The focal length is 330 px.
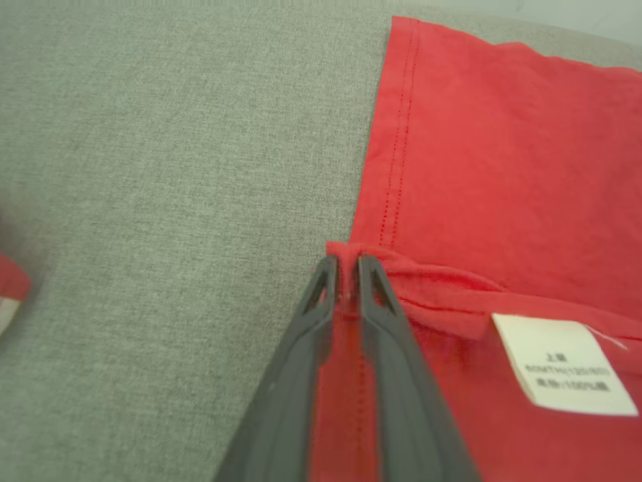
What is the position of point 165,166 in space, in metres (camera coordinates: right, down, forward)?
(-0.067, -0.032, 0.143)

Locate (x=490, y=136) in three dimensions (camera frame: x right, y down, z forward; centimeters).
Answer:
(8.1, -5.0, 15.0)

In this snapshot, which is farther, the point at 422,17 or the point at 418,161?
the point at 422,17

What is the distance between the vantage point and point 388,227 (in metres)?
0.128

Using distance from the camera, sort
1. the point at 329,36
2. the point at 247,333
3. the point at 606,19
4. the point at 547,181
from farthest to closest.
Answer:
the point at 606,19 > the point at 329,36 > the point at 547,181 > the point at 247,333

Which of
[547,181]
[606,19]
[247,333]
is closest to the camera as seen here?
[247,333]

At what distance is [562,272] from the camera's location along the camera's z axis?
0.121 meters

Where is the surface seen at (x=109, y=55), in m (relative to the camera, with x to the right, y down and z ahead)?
(-0.115, -0.100, 0.177)

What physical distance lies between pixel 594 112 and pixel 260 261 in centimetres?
18.5

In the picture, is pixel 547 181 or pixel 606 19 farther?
pixel 606 19

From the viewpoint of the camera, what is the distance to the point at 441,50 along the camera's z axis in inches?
6.86

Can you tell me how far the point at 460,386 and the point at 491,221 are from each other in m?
0.066

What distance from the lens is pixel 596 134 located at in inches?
5.91

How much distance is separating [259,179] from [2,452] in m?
0.124

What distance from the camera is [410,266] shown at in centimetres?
11.1

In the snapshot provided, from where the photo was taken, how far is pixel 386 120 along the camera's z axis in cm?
15.0

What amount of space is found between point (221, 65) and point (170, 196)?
0.272 ft

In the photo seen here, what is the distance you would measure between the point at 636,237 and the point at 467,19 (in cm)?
17.2

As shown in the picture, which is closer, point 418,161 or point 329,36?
point 418,161

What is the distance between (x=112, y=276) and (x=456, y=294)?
122mm

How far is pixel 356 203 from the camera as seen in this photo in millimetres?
135

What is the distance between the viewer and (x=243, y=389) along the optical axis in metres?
0.108

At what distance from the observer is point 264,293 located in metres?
0.120
